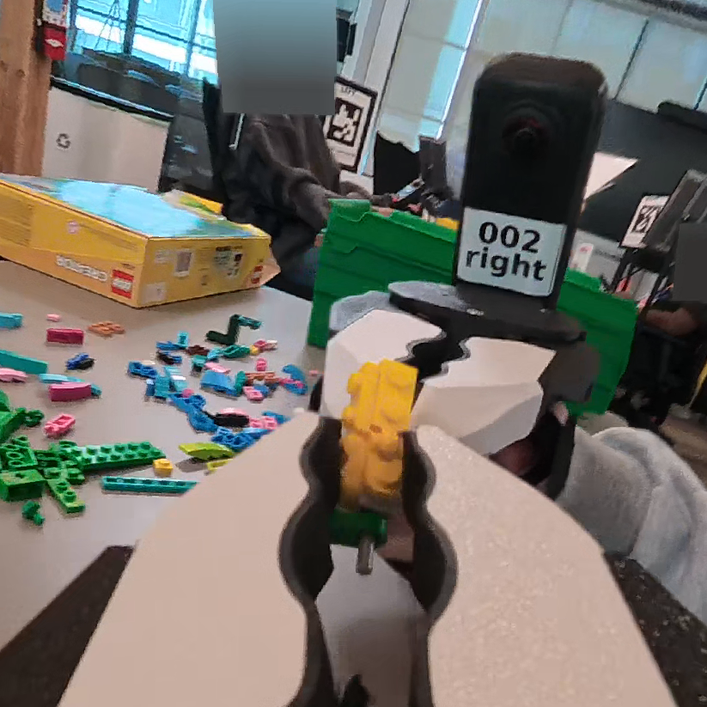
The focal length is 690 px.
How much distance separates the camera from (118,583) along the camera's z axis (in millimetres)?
84

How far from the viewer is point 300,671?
0.231 feet

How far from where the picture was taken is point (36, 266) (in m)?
0.633

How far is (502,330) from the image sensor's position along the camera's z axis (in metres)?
0.242

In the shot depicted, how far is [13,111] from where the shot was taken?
3.601 meters

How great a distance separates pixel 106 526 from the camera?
284 millimetres
